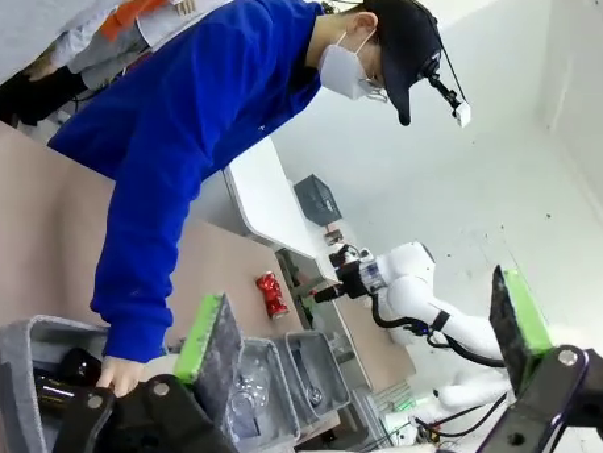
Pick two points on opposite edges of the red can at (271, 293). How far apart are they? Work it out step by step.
True size ≈ 12.3 cm
Endpoints: (264, 275), (281, 316)
Size in the image = √((281 − 264)² + (316 − 275)²) = 44 px
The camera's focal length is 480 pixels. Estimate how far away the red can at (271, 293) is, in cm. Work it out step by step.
Depth = focal length × true size ÷ size in the image = 480 × 12.3 ÷ 44 = 134.2 cm
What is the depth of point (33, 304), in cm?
52.9
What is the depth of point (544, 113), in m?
3.611
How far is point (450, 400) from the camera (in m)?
2.129
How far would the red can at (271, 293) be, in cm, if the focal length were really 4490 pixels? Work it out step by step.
Depth = focal length × true size ÷ size in the image = 4490 × 12.3 ÷ 44 = 1255.2 cm
